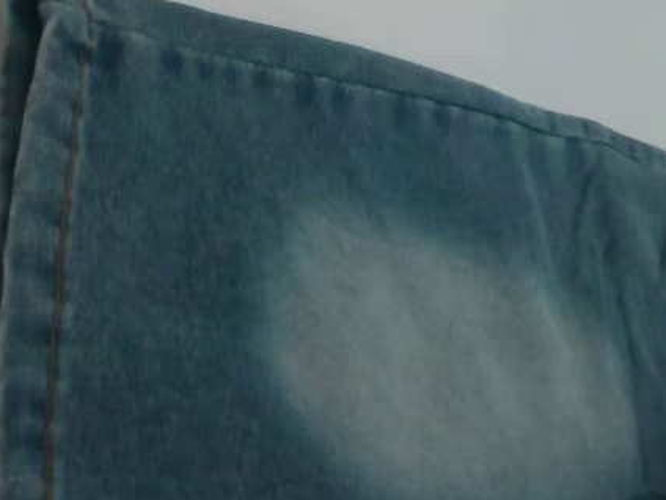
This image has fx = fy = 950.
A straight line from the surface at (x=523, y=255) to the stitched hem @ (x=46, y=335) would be 8.0 in long.
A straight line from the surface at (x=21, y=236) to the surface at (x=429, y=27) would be 8.5 in long.
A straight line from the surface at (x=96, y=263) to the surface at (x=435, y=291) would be 5.0 in long.
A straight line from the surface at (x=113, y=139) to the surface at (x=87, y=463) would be 3.7 in long.
